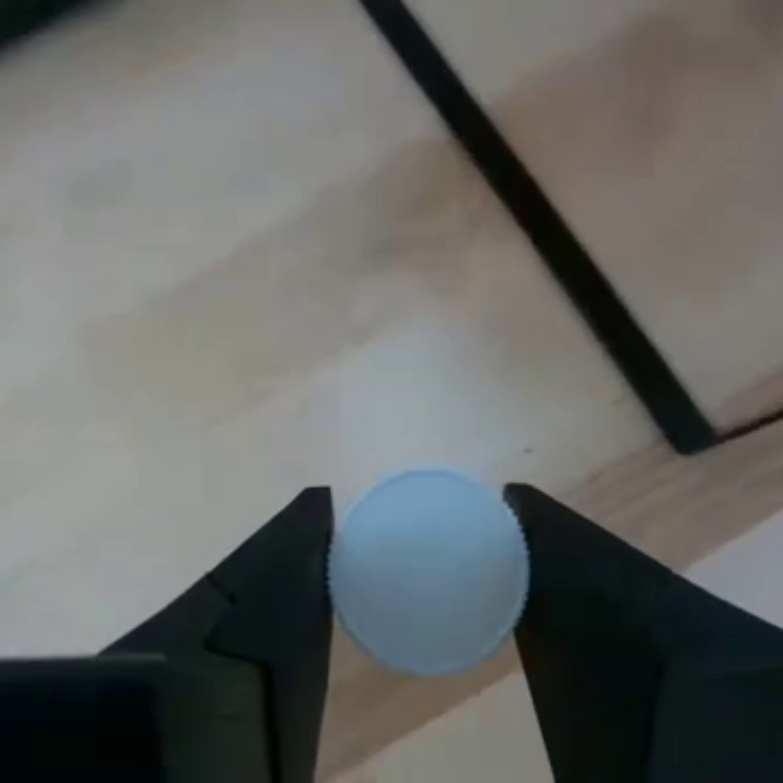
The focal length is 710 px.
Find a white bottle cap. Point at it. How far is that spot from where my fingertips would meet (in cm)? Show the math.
Where the fingertips would meet: pixel (413, 521), depth ≈ 11.0 cm
White bottle cap: pixel (431, 557), depth ≈ 8.9 cm
Ahead = object depth - fingertip depth = 8.9 - 11.0 = -2.1 cm
Right of the fingertips ≈ 0.0 cm
Down from the fingertips ≈ 0.1 cm
Total distance = sqrt(ahead^2 + right^2 + down^2) = sqrt((-2.1)^2 + 0.0^2 + 0.1^2) = 2.1 cm
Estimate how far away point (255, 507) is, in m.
0.177
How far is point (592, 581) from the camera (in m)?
0.073
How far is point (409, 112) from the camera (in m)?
0.198
